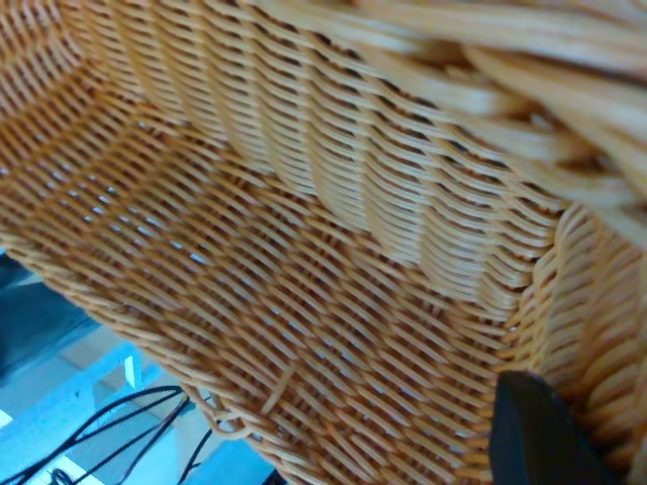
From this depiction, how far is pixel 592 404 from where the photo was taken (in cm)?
11.2

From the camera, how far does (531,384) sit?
116 mm

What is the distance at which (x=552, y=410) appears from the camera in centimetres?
10.6

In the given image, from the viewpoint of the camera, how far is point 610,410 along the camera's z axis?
106mm

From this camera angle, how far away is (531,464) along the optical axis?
9.1 centimetres

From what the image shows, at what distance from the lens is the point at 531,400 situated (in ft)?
0.36

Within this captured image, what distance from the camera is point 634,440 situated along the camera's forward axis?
0.10m
